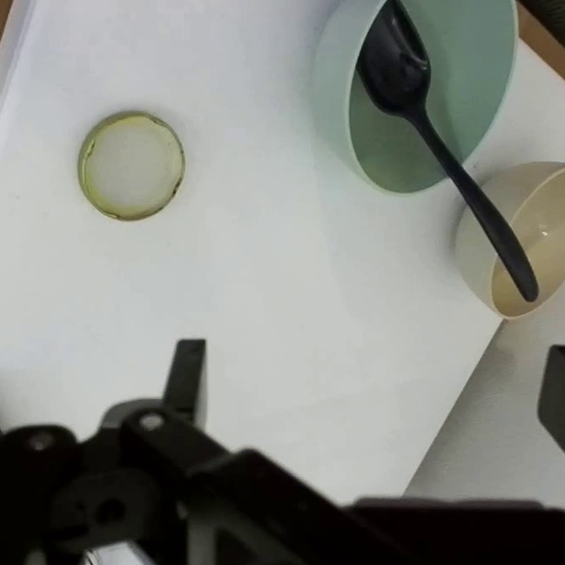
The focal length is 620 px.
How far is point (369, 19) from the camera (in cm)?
34.4
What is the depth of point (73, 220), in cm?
38.1
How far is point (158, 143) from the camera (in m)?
0.387
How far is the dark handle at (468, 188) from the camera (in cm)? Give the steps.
Physical size ≈ 15.8 cm
Endpoints: (418, 110), (538, 295)
Size in the image = √((538 − 418)² + (295 − 110)²) = 221 px
Distance from the camera = focal length × physical size ÷ size in the image = 620 × 15.8 ÷ 221 = 44.3 cm
